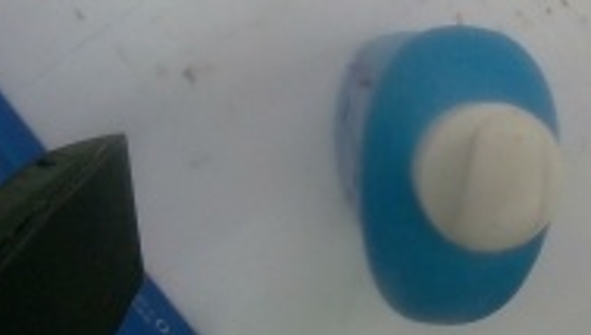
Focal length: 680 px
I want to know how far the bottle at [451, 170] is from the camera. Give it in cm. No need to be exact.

14 centimeters, roughly.

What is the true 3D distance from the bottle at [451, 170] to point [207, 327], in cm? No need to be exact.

Just about 23 centimeters.

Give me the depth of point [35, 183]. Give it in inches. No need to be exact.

It's about 3 inches away.

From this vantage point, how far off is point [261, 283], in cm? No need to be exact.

It's roughly 34 centimeters from the lens.

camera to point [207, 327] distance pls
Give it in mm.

Roughly 348 millimeters.

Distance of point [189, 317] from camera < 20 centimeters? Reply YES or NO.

NO

